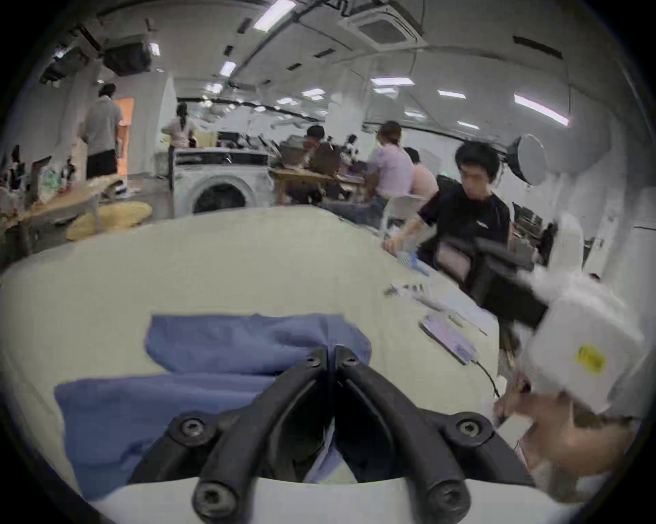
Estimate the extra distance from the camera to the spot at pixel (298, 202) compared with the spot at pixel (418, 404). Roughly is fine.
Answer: 1820mm
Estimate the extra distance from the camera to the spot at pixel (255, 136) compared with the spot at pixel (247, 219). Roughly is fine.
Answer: 433mm
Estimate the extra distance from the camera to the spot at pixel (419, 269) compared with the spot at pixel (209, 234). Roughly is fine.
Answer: 122mm
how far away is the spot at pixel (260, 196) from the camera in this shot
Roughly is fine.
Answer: 1178mm
